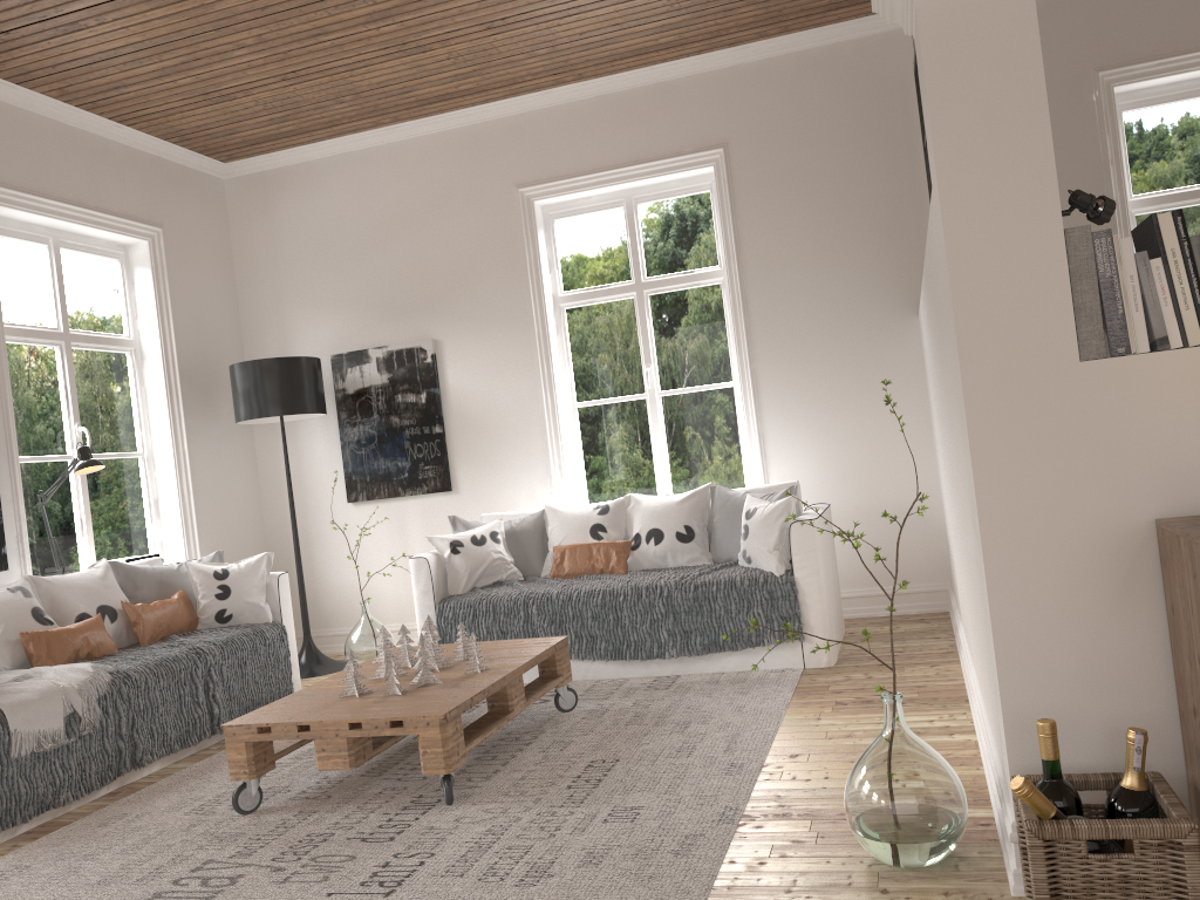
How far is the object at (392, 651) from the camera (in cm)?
377.6
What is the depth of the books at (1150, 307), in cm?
214.3
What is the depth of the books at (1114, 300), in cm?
218.9
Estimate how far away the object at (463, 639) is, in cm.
395.0
